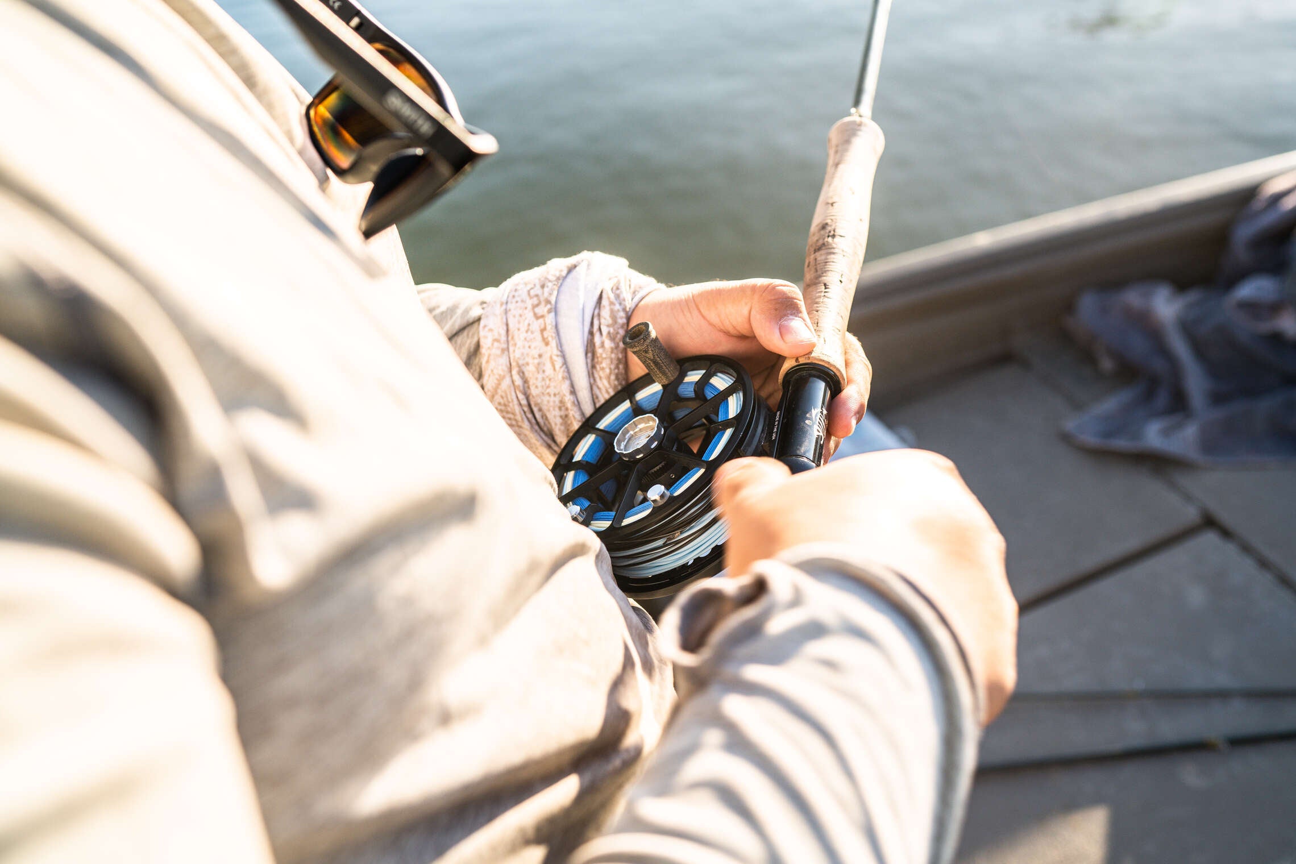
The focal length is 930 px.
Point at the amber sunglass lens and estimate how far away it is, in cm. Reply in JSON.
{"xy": [354, 117], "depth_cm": 26.1}
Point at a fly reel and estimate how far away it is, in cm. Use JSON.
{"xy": [663, 466], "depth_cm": 42.1}
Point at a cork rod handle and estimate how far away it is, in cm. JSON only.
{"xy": [839, 239], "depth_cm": 47.2}
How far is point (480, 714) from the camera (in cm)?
23.2
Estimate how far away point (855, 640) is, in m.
0.233
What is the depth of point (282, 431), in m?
0.198
